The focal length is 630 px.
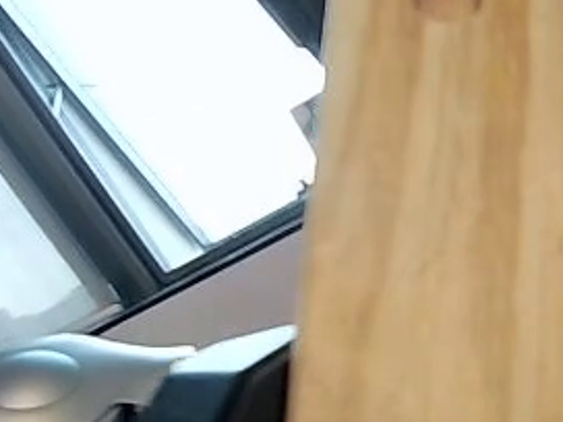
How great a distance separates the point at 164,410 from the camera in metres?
0.070

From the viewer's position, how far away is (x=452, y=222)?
85mm

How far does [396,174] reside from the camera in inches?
3.57

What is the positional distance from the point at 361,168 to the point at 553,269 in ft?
0.102

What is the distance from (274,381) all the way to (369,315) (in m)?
0.015

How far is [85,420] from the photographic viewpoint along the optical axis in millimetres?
300

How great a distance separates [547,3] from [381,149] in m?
0.035

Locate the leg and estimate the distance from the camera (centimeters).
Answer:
[452, 269], 8.2 centimeters

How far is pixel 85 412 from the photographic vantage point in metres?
0.303

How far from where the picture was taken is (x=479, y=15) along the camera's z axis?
0.325ft

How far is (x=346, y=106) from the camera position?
3.82 inches

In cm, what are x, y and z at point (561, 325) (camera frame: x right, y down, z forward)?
(3.6, 1.4, 7.5)

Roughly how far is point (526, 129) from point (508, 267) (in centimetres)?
2.2

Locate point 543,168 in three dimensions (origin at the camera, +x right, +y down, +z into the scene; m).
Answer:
(0.037, -0.007, 0.086)

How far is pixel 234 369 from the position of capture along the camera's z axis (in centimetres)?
7.7
